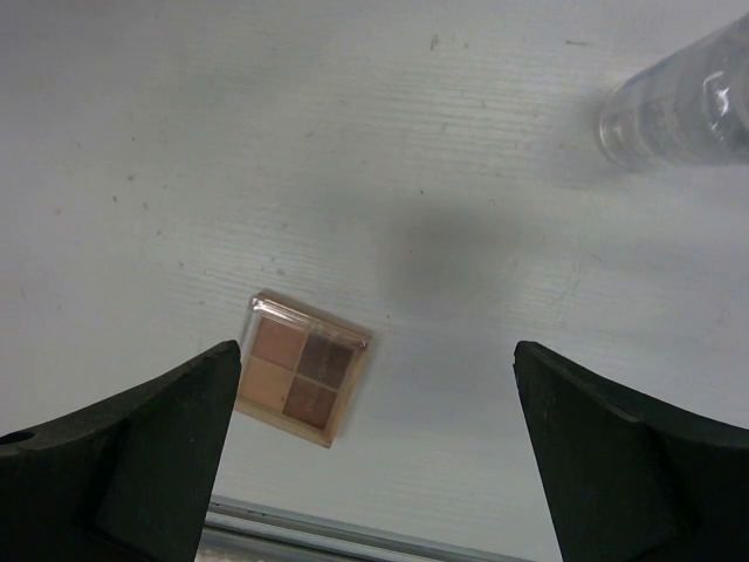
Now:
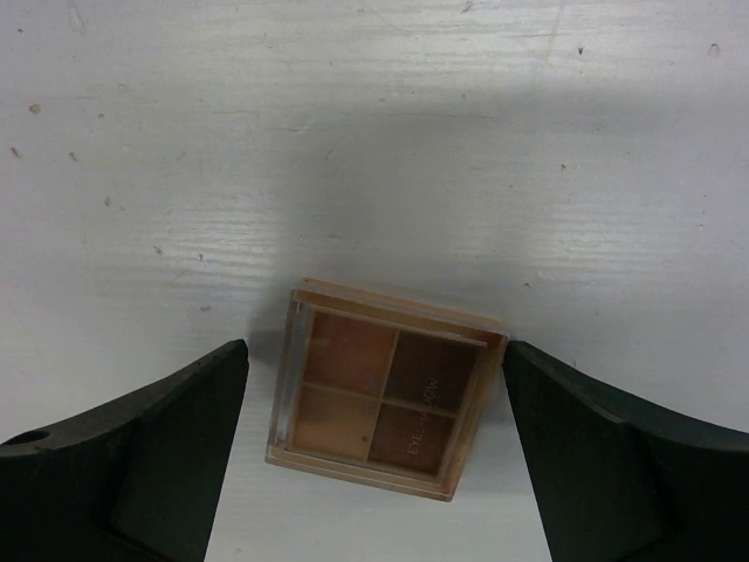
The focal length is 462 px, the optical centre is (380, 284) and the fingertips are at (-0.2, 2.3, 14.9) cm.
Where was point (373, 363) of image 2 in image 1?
[291, 349]
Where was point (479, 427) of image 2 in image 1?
[348, 400]
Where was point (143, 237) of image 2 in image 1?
[174, 255]
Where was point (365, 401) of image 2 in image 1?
[285, 373]
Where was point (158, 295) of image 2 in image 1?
[176, 290]
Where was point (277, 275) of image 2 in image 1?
[246, 289]
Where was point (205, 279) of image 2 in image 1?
[204, 285]
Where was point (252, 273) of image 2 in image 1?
[231, 285]
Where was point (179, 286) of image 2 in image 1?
[188, 287]
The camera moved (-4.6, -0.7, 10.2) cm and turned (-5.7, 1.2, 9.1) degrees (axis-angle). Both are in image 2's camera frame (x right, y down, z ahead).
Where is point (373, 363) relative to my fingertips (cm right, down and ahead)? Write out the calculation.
Match in image 1: (291, 349)
Lens distortion: small
With the camera's turn undone = (291, 349) rotated by (5.7, -1.2, -9.1) degrees = (290, 317)
Disparity in x = 290 - 373 = -83 px
Pixels from centre = 290 - 380 = -90 px
Depth = (focal length * move right - pixels from centre * move ahead) / disparity = (462 * (-4.6) - (-90) * 10.2) / (-83) = (-2125.2 - (-918)) / (-83) = -1207.2 / (-83) = 14.5 cm
Right of the camera = (x - centre x) * depth / focal length = (373 - 380) * 14.5 / 462 = -0.2 cm
Down from the camera = (y - centre y) * depth / focal length = (363 - 284) * 14.5 / 462 = 2.5 cm
From the fingertips = (right, down, depth) - fingertips = (-0.2, 2.5, 14.5) - (-0.2, 2.3, 14.9) = (0.0, 0.2, -0.4) cm
Would closing now pinch that exact spot? yes
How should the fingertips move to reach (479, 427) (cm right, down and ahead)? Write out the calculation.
Match in image 1: (348, 400)
Lens distortion: small
With the camera's turn undone = (348, 400) rotated by (5.7, -1.2, -9.1) degrees = (354, 357)
Disparity in x = 354 - 479 = -125 px
Pixels from centre = 354 - 380 = -26 px
Depth = (focal length * move right - pixels from centre * move ahead) / disparity = (462 * (-4.6) - (-26) * 10.2) / (-125) = (-2125.2 - (-265.2)) / (-125) = -1860 / (-125) = 14.9 cm
Right of the camera = (x - centre x) * depth / focal length = (479 - 380) * 14.9 / 462 = 3.2 cm
Down from the camera = (y - centre y) * depth / focal length = (427 - 284) * 14.9 / 462 = 4.6 cm
From the fingertips = (right, down, depth) - fingertips = (3.2, 4.6, 14.9) - (-0.2, 2.3, 14.9) = (3.4, 2.3, 0.0) cm
Would closing now pinch that exact spot? maybe
